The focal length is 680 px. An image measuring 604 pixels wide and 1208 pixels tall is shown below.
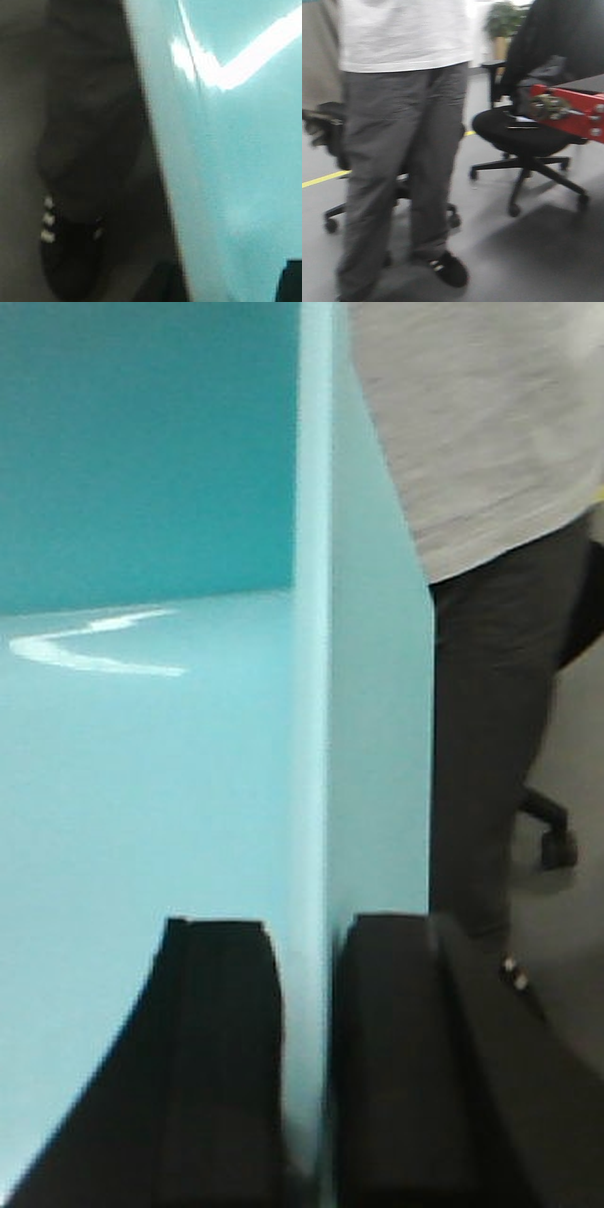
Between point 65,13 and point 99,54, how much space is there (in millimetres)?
61

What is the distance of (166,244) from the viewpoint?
1.256m

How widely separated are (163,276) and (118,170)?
0.918 meters

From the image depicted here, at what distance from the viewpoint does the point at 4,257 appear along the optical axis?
123.4 centimetres

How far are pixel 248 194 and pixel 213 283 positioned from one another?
0.092m

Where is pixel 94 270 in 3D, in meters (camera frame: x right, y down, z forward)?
(-0.095, 0.205, 1.204)

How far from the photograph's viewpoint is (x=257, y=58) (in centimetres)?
18.9

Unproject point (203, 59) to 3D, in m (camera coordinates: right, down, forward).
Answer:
(0.015, -0.026, 0.193)

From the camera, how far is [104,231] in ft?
4.168

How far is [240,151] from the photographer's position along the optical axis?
19.0 cm

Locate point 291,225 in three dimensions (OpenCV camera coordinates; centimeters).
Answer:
(3.8, 2.1, 18.5)

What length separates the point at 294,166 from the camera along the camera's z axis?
18.6 cm

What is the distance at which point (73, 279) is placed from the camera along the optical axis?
1189 mm

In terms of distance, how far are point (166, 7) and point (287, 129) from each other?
4.9cm

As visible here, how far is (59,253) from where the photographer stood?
1.182 m

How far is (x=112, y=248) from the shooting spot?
49.65 inches

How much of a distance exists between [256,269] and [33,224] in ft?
3.641
